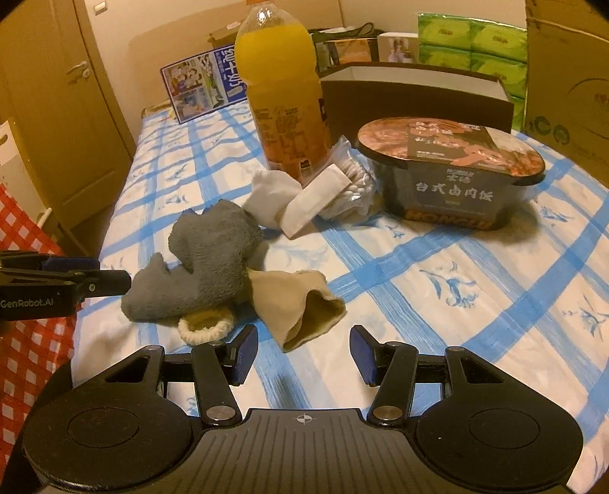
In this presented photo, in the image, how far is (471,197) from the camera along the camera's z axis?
234 mm

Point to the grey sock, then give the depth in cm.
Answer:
(206,262), 22.6 cm

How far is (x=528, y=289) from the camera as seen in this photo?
203 mm

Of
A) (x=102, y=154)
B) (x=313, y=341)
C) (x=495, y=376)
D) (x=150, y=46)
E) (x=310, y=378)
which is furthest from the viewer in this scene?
(x=102, y=154)

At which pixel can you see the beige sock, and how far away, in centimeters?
(301, 308), 20.4 centimeters

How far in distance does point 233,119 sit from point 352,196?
57.9 centimetres

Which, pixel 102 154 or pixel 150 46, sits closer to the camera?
pixel 150 46

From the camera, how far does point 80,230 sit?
4.977 feet

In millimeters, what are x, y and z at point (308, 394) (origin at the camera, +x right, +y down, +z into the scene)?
(4, 94, 187)

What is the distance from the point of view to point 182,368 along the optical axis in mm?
85

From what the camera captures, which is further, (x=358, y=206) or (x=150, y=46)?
(x=150, y=46)

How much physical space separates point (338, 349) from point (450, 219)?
0.179 metres

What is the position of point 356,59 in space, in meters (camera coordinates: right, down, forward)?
(0.158, -0.600, 0.675)

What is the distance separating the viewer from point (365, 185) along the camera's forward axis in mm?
274

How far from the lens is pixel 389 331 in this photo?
210 millimetres

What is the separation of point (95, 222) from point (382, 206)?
1.931 meters

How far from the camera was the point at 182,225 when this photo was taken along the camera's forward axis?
27.7 cm

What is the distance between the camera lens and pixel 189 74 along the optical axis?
0.733 meters

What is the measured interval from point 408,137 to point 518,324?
205 mm
